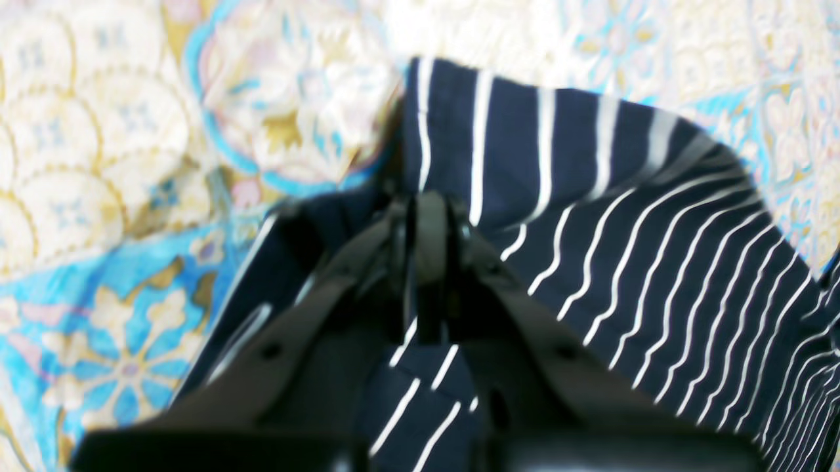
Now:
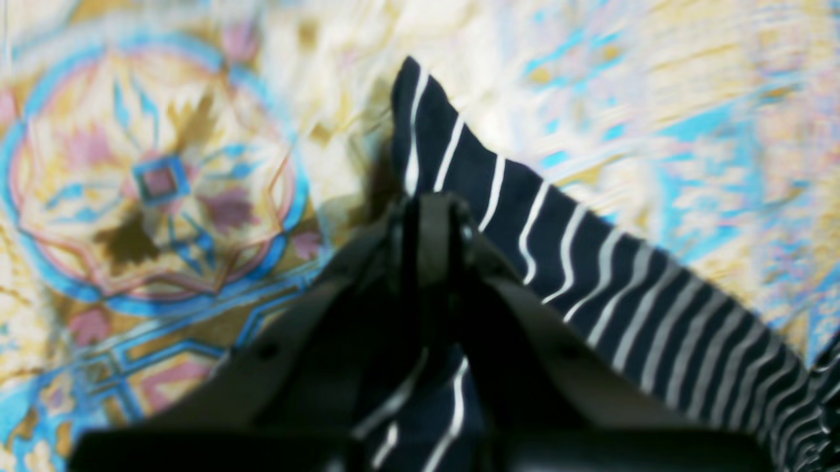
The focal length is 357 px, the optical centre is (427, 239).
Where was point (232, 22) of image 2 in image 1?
out of view
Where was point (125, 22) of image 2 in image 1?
out of view
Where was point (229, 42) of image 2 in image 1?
out of view
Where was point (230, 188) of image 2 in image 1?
[355, 101]
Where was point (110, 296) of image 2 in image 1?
[263, 171]
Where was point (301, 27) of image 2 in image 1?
out of view
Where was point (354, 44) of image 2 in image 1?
[451, 4]
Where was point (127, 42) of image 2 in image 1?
out of view
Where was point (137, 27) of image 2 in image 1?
out of view
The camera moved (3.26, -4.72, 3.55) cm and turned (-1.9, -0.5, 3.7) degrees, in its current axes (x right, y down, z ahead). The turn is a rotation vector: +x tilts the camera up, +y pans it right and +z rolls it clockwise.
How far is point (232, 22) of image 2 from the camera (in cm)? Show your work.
Same point in image 1: out of view, so can't triangulate
Estimated depth ~ 11.6 cm
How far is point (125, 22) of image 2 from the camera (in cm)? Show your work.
Same point in image 1: out of view, so can't triangulate
Estimated depth ~ 10.5 cm
